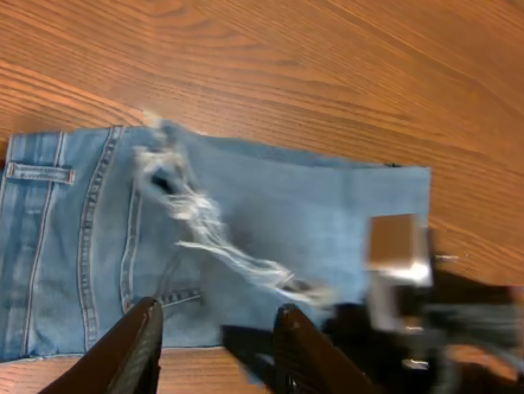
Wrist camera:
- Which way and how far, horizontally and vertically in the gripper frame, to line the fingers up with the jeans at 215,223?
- 0.5 centimeters to the left and 13.7 centimeters down
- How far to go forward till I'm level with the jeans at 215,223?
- 25.9 centimeters
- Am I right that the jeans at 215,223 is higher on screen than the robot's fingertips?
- yes
